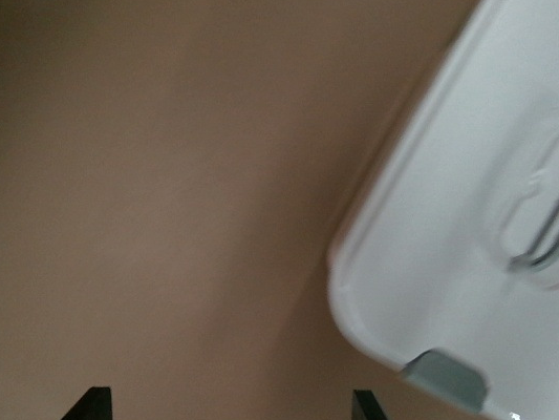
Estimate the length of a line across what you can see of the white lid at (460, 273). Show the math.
Actual span ≈ 26.0 cm
Opposite edges: (460, 38), (460, 403)
Span in pixels = 403 − 38 = 365 px
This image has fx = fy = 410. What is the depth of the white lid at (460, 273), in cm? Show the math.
Depth = focal length × actual span ÷ span in pixels = 410 × 26.0 ÷ 365 = 29.2 cm
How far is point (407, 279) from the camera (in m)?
0.29
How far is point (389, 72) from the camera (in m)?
0.41
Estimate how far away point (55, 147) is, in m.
0.40
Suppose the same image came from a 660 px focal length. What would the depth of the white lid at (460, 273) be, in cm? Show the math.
Depth = focal length × actual span ÷ span in pixels = 660 × 26.0 ÷ 365 = 47.0 cm
